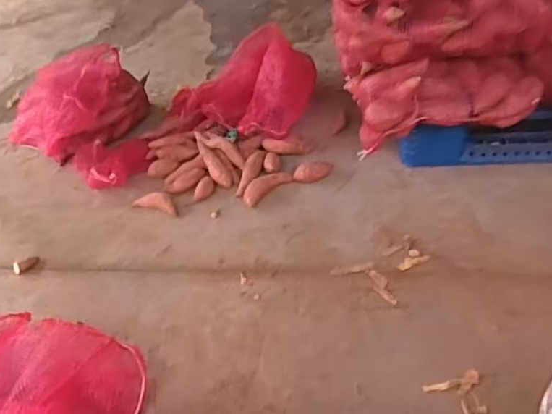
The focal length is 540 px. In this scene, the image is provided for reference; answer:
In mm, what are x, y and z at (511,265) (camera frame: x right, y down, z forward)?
(476, 119, 1100)

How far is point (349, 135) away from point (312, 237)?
0.413 meters

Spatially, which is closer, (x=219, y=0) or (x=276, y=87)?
(x=276, y=87)

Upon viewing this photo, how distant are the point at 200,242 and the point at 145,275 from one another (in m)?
0.147

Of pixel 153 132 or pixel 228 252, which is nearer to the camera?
pixel 228 252

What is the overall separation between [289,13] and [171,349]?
1.561 meters

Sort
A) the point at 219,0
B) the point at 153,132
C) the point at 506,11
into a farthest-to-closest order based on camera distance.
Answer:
the point at 219,0 → the point at 153,132 → the point at 506,11

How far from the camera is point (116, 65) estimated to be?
4.982ft

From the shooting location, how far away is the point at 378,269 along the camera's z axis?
1140 mm

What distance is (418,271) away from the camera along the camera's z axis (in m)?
1.123

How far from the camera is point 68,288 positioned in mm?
1202

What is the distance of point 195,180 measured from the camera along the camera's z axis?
4.588 feet

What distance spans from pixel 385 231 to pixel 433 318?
249 millimetres

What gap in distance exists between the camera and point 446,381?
925mm

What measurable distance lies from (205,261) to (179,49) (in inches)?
44.04

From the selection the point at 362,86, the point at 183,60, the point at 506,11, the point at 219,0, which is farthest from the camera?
the point at 219,0

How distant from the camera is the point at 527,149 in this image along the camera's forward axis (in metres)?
1.359

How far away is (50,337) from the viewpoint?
0.893 meters

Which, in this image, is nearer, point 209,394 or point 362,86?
point 209,394

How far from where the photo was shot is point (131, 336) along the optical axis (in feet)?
3.563

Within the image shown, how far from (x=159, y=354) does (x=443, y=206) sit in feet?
2.304

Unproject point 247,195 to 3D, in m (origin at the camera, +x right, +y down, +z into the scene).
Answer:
(-0.071, -0.028, 1.354)

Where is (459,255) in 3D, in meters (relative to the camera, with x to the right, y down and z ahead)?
(0.383, 0.101, 1.136)
